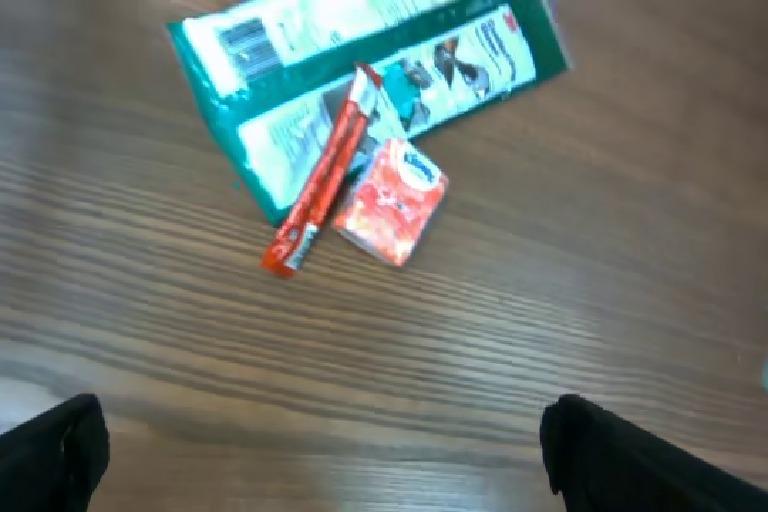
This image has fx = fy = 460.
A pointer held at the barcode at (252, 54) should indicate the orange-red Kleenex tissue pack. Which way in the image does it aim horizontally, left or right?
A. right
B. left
A
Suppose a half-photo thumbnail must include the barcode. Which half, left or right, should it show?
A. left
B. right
A
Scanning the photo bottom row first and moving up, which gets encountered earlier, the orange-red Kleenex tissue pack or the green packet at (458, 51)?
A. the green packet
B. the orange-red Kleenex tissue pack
B
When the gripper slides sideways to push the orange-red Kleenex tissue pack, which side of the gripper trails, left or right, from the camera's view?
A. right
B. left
B
